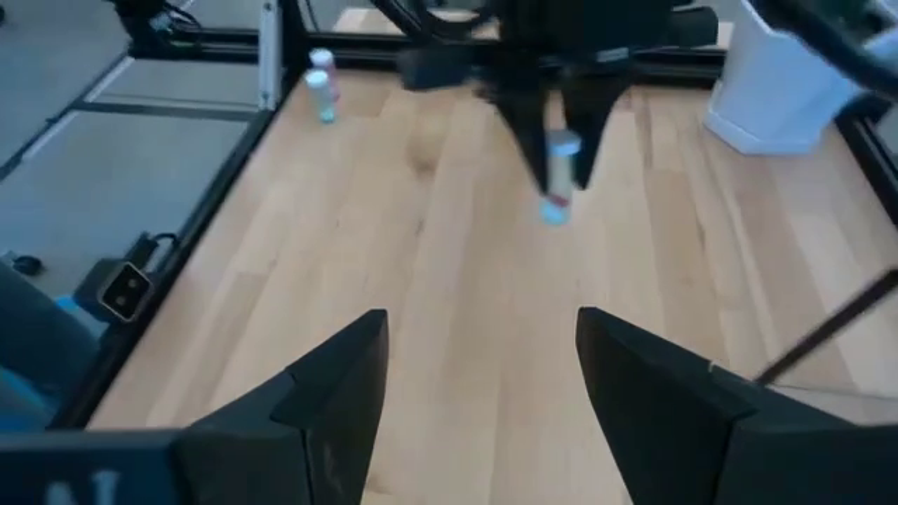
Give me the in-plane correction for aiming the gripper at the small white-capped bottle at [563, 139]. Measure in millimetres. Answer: 61 mm right, 20 mm up
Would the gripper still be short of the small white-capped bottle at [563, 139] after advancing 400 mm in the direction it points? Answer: No
